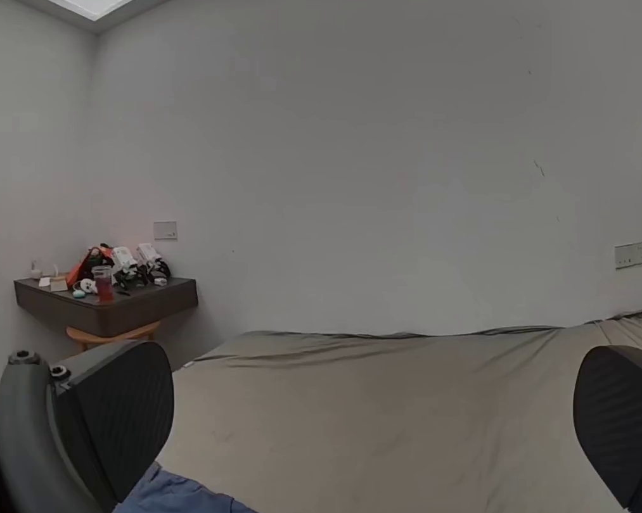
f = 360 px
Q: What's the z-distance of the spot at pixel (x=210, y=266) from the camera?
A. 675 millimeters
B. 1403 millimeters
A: B.
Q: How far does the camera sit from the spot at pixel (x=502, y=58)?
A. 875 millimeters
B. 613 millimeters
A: A.
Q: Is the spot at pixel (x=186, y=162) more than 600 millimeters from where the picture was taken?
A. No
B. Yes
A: B.
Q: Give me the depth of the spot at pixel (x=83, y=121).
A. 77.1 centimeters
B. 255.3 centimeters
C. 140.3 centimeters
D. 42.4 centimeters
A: C.
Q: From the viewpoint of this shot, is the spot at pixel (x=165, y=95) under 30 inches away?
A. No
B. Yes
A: A.
